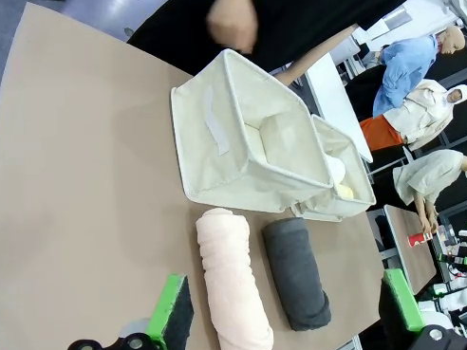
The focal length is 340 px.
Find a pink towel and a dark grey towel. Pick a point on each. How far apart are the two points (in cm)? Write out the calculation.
Pink towel: at (233, 285), depth ≈ 43.7 cm
Dark grey towel: at (296, 270), depth ≈ 58.4 cm
Difference in the image plane ≈ 9.2 cm
Depth difference = 58.4 − 43.7 = 14.7 cm
Distance = √(difference in the image plane² + depth difference²) = √(9.2² + 14.7²) = 17.3 cm
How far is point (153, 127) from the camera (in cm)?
51.0
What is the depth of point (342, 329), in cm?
75.4
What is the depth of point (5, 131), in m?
0.293
